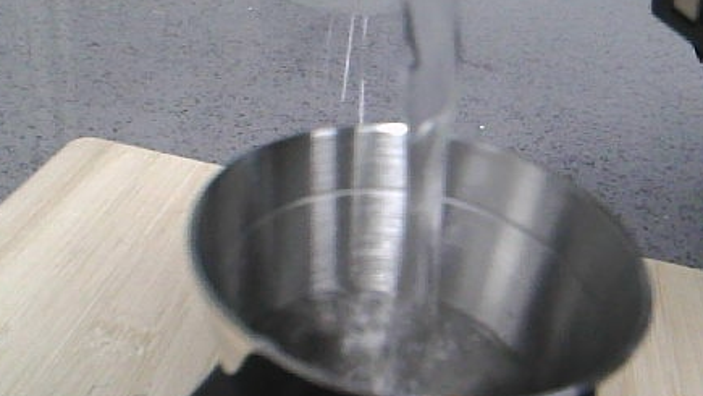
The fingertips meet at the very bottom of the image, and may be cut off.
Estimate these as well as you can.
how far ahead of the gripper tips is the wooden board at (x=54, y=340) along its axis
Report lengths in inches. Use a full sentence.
Projected onto the approach axis, the distance from the fingertips to the wooden board at (x=54, y=340) comes to 4.1 inches.

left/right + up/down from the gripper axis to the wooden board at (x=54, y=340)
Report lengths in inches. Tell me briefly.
It's 3.8 inches to the left and 2.4 inches down.

